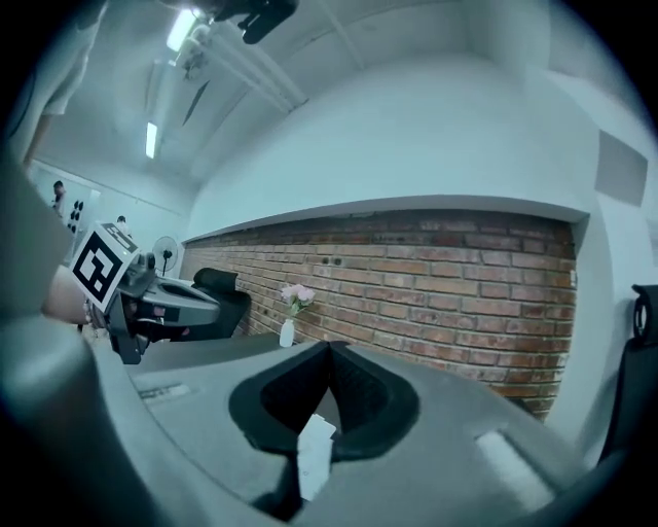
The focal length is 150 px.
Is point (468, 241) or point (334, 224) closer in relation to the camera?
point (468, 241)

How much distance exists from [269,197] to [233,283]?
0.65 meters

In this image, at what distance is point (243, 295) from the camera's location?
104.7cm

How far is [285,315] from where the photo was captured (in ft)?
2.80

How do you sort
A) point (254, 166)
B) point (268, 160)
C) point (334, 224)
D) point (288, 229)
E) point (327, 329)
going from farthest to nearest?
1. point (254, 166)
2. point (268, 160)
3. point (288, 229)
4. point (334, 224)
5. point (327, 329)

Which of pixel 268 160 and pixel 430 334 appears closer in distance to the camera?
pixel 430 334

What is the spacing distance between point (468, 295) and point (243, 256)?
151.1 cm

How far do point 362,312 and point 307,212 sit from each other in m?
0.56

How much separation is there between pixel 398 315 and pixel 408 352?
149mm

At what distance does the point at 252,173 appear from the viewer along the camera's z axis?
1.27 m

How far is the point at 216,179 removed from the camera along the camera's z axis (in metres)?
2.18

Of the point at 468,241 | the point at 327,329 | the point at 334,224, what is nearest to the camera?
the point at 468,241

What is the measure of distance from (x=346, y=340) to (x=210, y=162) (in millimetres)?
4132

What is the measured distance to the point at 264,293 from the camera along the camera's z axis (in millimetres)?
993

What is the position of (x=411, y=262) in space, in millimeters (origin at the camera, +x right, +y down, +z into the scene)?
(328, 1, 574)

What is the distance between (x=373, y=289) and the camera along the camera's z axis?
632 mm

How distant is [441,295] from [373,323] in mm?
285

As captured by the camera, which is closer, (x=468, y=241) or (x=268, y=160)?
(x=468, y=241)

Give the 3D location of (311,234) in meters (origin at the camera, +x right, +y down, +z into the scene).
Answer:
(-0.107, -0.167, 0.887)

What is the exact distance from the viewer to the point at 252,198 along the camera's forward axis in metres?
1.12

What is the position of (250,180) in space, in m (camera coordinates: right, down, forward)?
(-0.732, -0.762, 1.247)

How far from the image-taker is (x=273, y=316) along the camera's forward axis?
902mm

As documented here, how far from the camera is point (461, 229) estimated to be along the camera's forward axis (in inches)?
19.33
